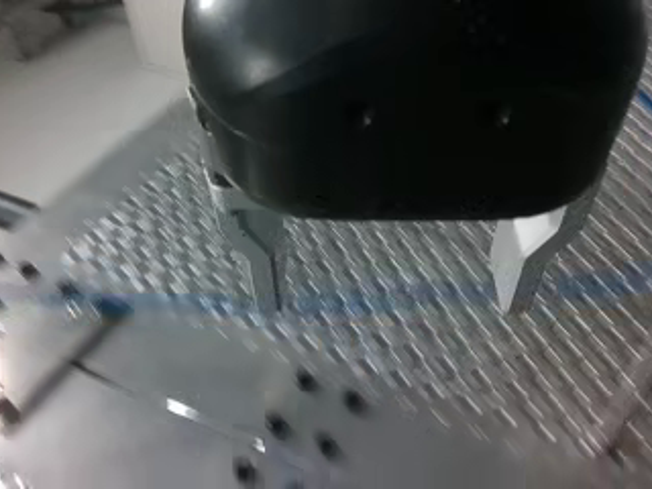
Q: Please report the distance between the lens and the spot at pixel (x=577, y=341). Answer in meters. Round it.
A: It's 0.36 m away.
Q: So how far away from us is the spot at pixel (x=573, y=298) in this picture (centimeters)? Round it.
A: Estimated at 38 cm.
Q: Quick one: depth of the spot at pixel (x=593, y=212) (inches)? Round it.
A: The spot at pixel (x=593, y=212) sits about 17 in away.
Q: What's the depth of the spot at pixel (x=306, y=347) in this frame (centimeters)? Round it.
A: Estimated at 37 cm.
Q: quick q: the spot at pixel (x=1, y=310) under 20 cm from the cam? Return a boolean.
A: false
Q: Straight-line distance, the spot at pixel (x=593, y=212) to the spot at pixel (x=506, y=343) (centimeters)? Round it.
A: Best guess: 14 cm.
